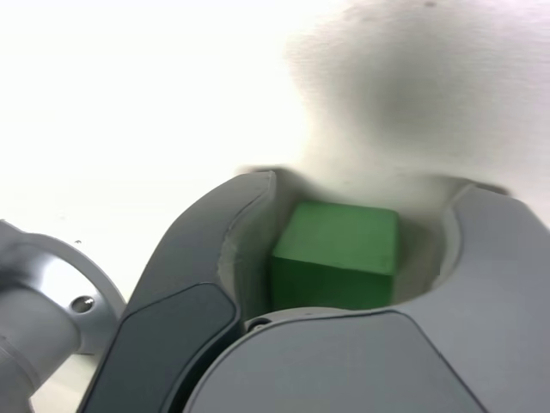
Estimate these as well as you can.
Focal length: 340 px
<question>Tell me if the green cube at (x=335, y=253) is beyond 5.8 cm from the camera.</question>
<answer>Yes.</answer>
<question>Depth estimate for point (x=281, y=32), please.</question>
<answer>11.3 cm.</answer>
<question>Which is at a greater distance from the camera, point (x=468, y=183) or point (x=515, y=278)?</question>
<answer>Point (x=468, y=183).</answer>
<question>From where the camera sits, does point (x=155, y=332) lie nearer than point (x=531, y=119)?</question>
<answer>Yes.</answer>
<question>Please tell me the depth of point (x=117, y=400) as seen from the camera.</question>
<answer>5.6 cm.</answer>
<question>Calculate the distance from point (x=498, y=260) to the green cube at (x=335, y=253).</question>
<answer>5.0 cm.</answer>
